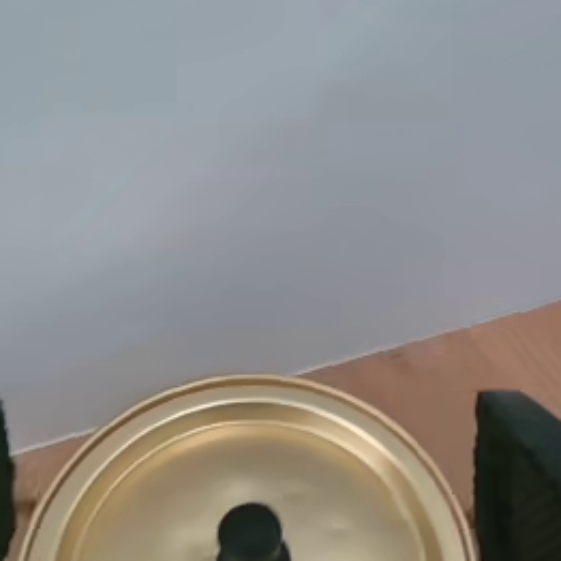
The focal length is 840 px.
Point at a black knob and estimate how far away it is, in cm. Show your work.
Location: (249, 549)
Edge pixels: (219, 551), (290, 551)
Span in pixels = 290 - 219 = 71 px
Real span ~ 2.5 cm
Depth = focal length * real span / span in pixels = 840 * 2.5 / 71 = 29.6 cm
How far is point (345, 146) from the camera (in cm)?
35.9
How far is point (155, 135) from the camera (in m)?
0.319
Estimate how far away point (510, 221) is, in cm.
43.9
